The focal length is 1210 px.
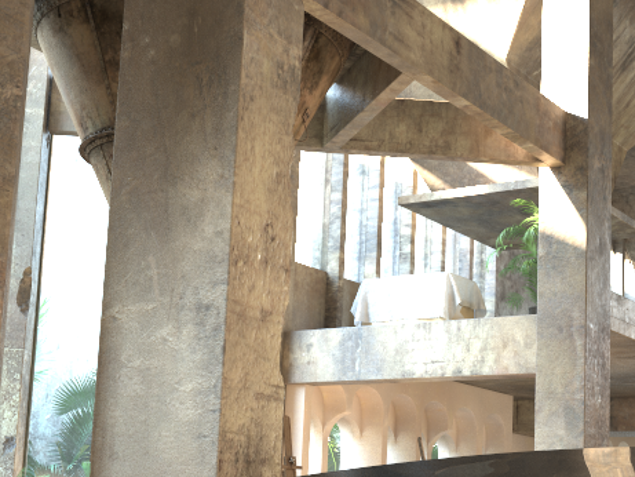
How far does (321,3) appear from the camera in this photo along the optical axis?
10.2m

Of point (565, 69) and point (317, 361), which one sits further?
point (317, 361)

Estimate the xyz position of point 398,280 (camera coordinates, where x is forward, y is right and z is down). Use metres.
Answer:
(16.33, 1.10, 0.57)

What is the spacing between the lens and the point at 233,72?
25.9 feet

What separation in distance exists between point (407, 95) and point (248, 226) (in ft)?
33.8

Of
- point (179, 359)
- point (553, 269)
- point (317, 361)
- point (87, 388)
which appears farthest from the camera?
point (87, 388)

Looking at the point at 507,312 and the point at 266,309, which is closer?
the point at 266,309

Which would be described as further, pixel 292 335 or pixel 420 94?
pixel 420 94

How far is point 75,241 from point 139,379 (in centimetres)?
4979

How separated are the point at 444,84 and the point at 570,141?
9.35ft

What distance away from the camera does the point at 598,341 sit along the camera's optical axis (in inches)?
539

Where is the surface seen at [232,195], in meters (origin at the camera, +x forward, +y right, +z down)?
(7.68, -0.53, -0.27)

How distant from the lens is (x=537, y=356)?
45.0 feet

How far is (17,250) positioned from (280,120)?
20.1 feet

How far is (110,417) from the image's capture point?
788 centimetres

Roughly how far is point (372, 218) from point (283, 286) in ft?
34.8

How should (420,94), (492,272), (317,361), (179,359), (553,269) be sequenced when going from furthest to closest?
(492,272) → (420,94) → (317,361) → (553,269) → (179,359)

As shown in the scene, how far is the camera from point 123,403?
7846 millimetres

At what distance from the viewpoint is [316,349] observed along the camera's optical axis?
16073mm

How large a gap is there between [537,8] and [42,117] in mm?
6807

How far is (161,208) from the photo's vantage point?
8.01 m

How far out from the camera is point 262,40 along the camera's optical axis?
8.07 m

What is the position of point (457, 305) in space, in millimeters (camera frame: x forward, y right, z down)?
(16022, 1872, 890)
